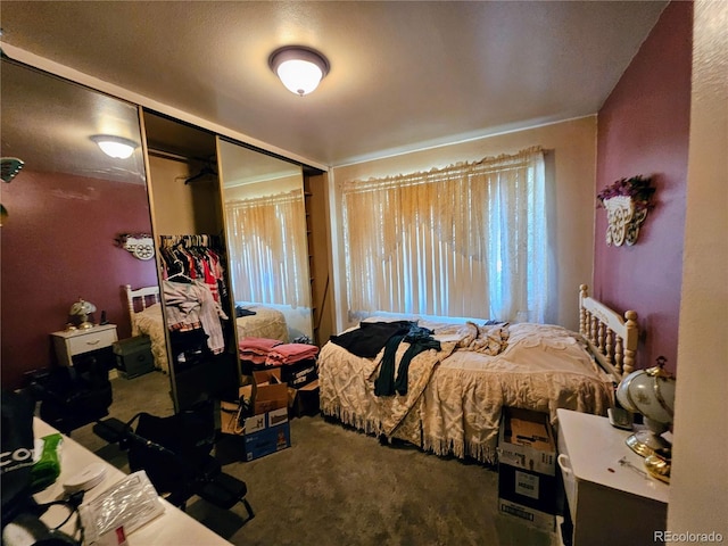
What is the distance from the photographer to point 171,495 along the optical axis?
52.8 inches

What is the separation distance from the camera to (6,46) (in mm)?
1305

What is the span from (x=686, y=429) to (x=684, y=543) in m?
0.23

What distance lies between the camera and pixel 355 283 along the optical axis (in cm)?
360

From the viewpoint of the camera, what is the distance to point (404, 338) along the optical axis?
236 centimetres

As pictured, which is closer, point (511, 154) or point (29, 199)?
point (29, 199)

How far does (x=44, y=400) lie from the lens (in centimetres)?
125

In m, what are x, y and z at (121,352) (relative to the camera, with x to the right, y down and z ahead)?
(-1.51, 0.49, 1.72)

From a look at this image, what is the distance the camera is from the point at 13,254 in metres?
1.28

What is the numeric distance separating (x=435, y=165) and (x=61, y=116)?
290 centimetres

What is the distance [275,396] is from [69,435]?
3.53 ft

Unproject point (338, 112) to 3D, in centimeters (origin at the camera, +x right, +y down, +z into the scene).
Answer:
(-20, -127, 218)

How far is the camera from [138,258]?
1807 mm

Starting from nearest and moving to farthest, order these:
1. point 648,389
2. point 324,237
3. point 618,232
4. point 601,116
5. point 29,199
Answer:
1. point 648,389
2. point 29,199
3. point 618,232
4. point 601,116
5. point 324,237

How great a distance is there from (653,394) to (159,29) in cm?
256

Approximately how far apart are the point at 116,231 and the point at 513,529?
280 cm

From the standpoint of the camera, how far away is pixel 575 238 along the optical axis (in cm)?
253

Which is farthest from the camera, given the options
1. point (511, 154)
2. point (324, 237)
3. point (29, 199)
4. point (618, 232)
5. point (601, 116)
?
point (324, 237)

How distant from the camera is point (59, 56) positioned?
143 cm

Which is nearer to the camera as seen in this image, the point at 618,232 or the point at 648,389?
the point at 648,389

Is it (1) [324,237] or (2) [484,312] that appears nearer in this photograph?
(2) [484,312]

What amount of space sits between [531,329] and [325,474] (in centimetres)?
195

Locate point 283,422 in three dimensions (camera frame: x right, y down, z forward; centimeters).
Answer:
(-60, 112, 208)
